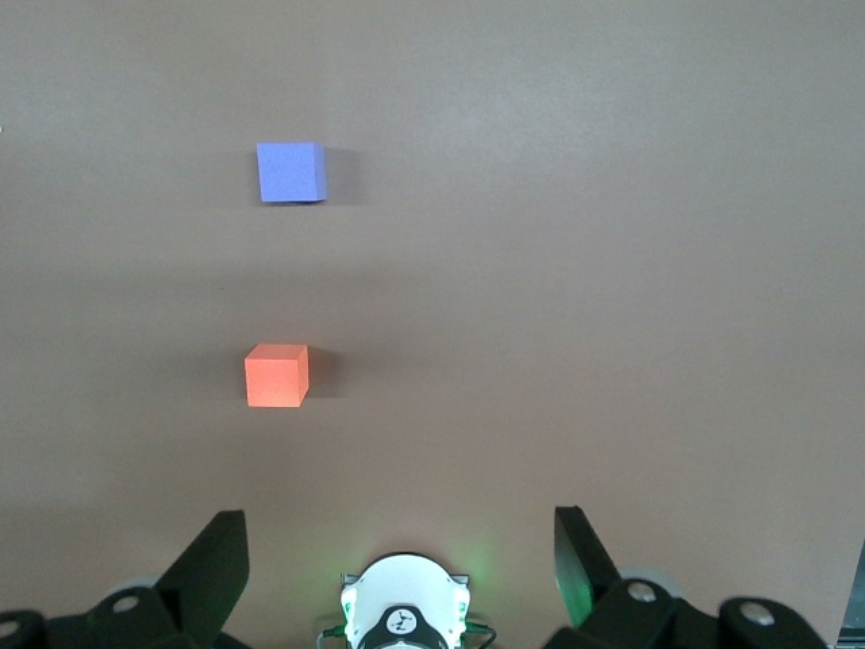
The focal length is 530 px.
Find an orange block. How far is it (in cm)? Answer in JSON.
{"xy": [277, 368], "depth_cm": 61.6}
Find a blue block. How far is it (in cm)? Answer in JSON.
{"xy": [292, 176], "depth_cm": 55.7}
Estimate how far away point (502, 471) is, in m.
0.725
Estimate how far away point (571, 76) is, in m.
0.589
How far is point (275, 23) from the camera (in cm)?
57.0
